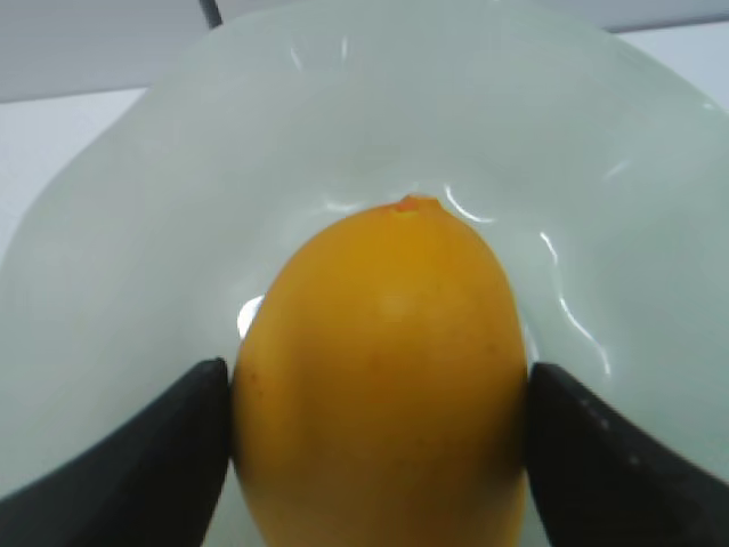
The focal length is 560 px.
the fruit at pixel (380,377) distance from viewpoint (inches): 3.8
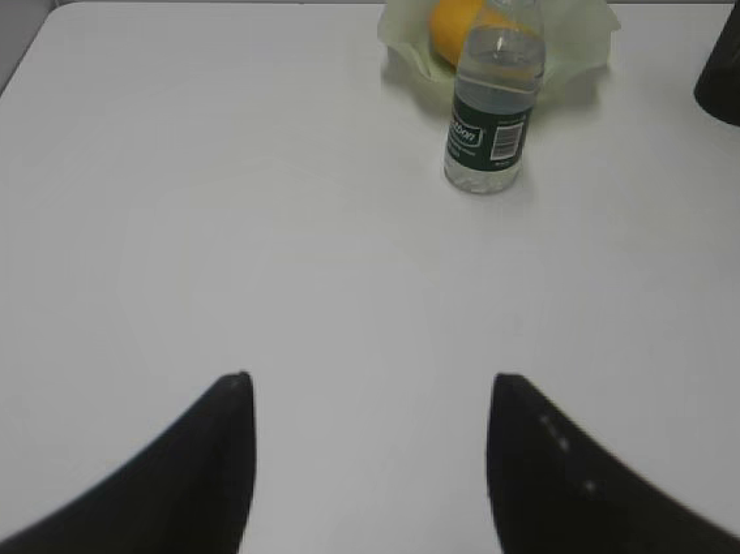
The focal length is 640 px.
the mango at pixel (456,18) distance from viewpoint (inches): 22.6
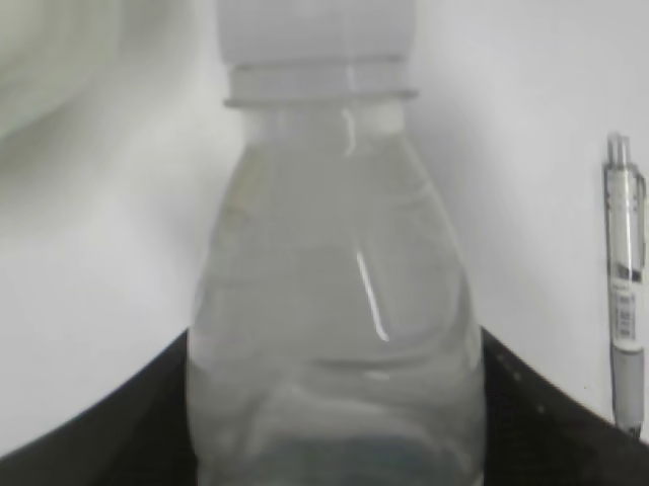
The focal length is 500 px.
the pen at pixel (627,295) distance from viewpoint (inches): 8.3
